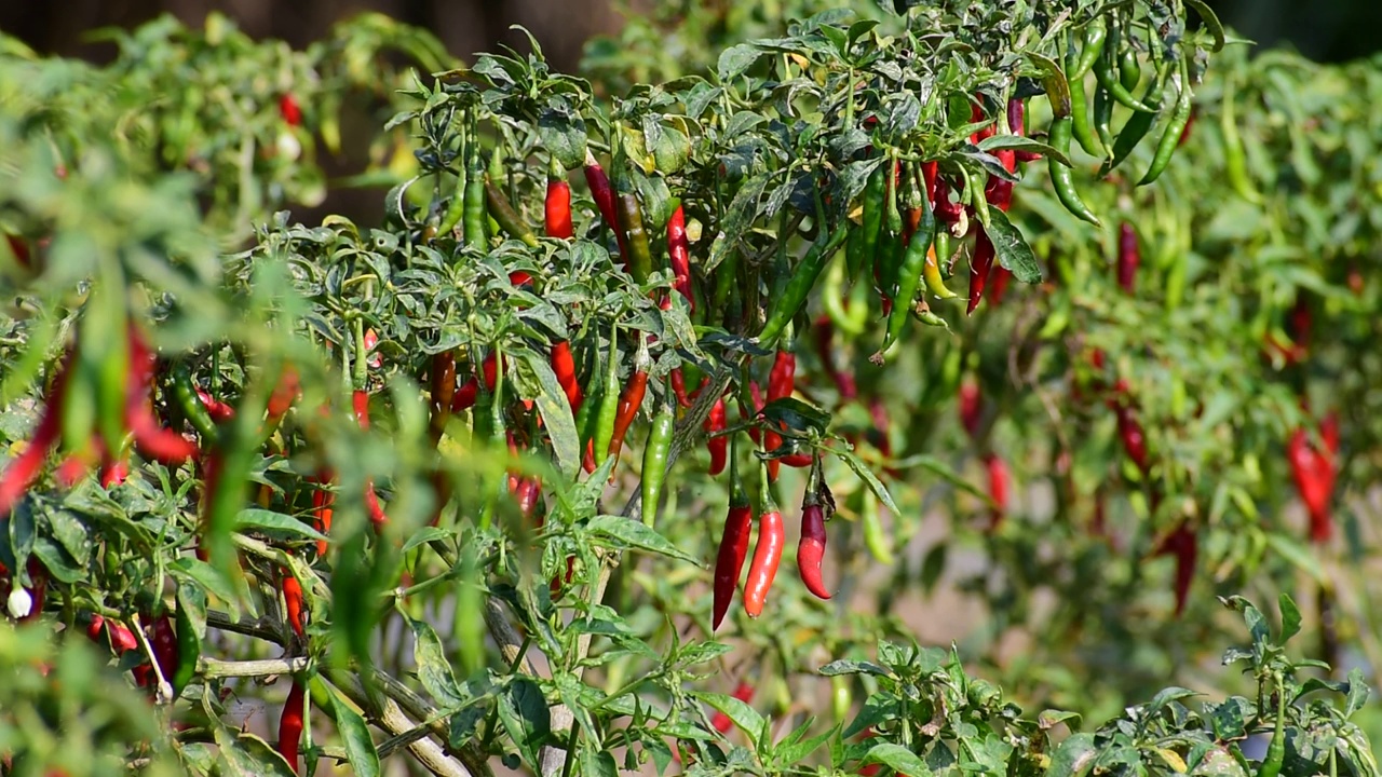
**Question:** Please work out how wide the green chili pepper at (909,280) is. No need to be exact.
**Answer:** About 1 cm.

**Question:** Test: the red chili pepper at (780,393) width greater than 1.9 cm? (yes/no)
**Answer:** No.

**Question:** In the real world, how long is the green chili pepper at (909,280)? No need to be exact.
**Answer:** About 6 cm.

**Question:** Let me know the length of the red chili pepper at (780,393). No need to be exact.
**Answer:** About 6 cm.

**Question:** How much length does the ripening chili pepper at (731,545) have? No need to be exact.
**Answer:** About 8 cm.

**Question:** In three-dimensional space, how far apart are the red chili pepper at (780,393) and the green leaf at (552,408)? No need to be exact.
**Answer:** About 16 cm.

